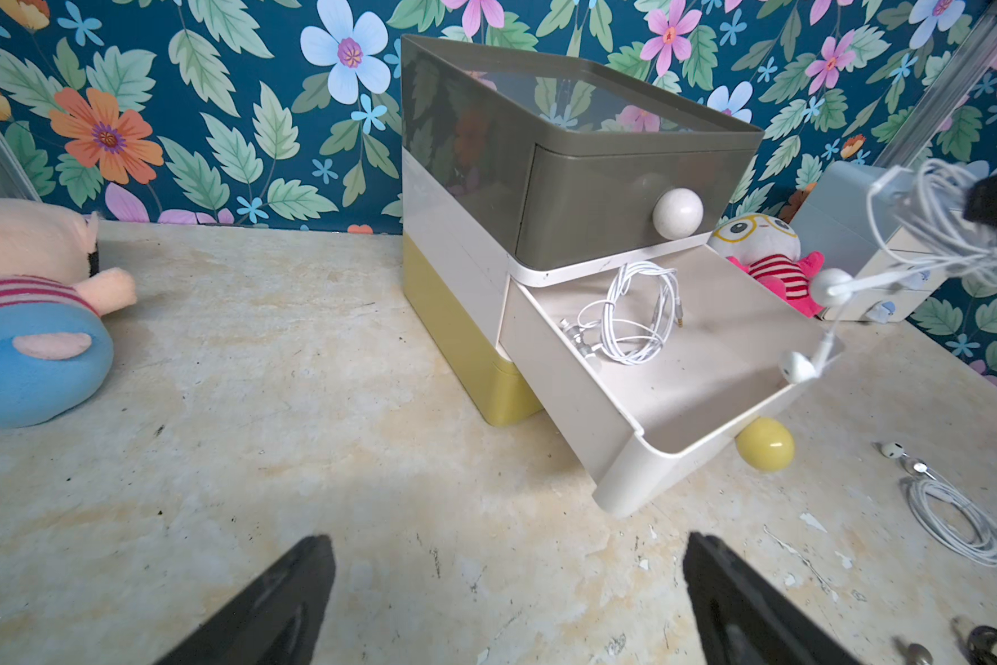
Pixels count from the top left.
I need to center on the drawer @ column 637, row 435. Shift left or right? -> Right
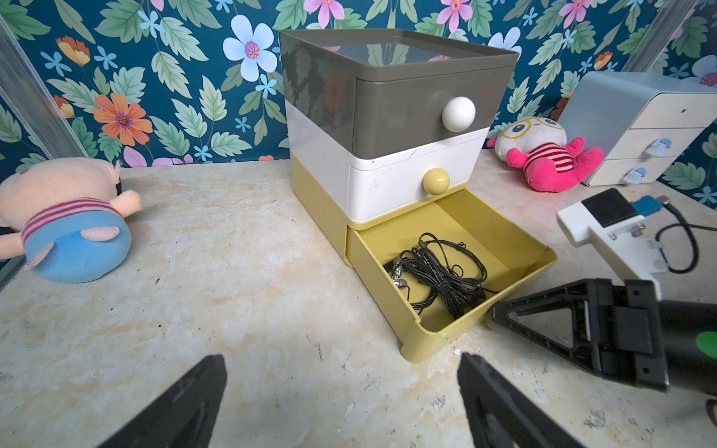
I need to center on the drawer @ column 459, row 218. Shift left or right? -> Right
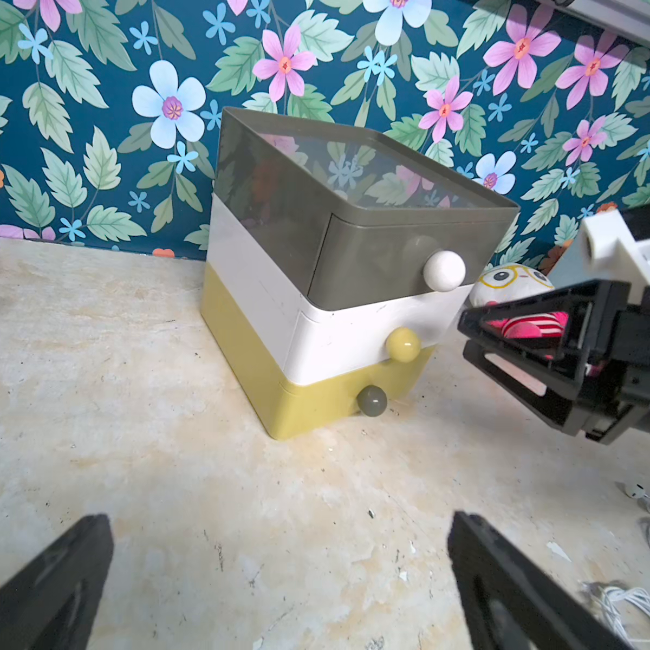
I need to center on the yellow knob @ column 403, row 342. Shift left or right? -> Right
